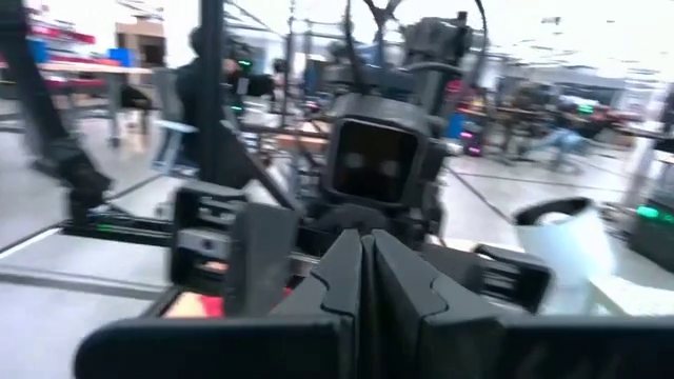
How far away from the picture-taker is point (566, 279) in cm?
45.3

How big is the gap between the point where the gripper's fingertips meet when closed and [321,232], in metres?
0.069

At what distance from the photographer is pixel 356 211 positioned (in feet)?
0.581

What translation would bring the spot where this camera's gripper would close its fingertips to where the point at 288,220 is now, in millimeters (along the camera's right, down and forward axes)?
(-32, -4, 44)

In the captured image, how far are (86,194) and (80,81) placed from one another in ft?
14.717

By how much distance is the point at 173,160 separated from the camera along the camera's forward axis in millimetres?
2380

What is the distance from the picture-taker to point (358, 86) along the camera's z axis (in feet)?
0.722

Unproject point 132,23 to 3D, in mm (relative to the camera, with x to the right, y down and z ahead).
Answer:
(-2563, -2059, 4267)

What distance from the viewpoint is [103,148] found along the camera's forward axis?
13.297ft

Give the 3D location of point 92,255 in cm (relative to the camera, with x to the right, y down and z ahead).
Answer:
(-145.0, 40.6, 201.9)

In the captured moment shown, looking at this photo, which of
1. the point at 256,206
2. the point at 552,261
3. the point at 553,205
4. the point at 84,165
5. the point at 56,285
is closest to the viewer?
the point at 256,206

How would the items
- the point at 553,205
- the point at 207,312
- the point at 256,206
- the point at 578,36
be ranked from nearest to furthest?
the point at 256,206
the point at 207,312
the point at 553,205
the point at 578,36

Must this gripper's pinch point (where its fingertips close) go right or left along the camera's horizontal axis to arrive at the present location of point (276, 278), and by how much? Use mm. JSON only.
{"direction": "left", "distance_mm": 37}

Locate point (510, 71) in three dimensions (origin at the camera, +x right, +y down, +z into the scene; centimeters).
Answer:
(237.1, -157.9, 461.9)

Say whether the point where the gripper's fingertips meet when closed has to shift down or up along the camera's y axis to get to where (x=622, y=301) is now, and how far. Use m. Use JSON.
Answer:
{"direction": "down", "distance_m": 0.087}

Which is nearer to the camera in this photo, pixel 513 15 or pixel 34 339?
pixel 34 339

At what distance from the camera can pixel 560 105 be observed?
4.483 metres

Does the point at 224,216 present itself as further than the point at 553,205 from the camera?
No

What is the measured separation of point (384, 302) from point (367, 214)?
93 mm

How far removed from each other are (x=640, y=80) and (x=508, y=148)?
1.616 m

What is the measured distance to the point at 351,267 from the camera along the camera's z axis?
3.05 inches

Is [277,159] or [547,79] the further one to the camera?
[547,79]

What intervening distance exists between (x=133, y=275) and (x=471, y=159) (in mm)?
4639

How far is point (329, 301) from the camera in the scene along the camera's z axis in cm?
6.3

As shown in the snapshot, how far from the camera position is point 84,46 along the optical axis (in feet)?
13.042

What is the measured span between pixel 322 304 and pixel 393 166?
12.3 cm

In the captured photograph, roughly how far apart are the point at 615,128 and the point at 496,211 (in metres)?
2.298
